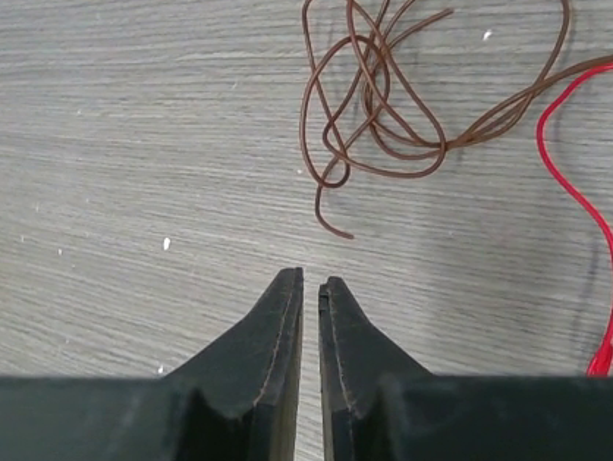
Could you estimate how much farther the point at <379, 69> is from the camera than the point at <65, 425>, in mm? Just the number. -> 191
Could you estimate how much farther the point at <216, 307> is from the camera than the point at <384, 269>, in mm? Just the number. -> 42
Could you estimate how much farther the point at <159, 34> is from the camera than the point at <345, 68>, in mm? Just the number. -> 51
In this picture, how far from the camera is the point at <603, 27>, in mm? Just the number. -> 184
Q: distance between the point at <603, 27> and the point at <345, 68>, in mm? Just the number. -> 95
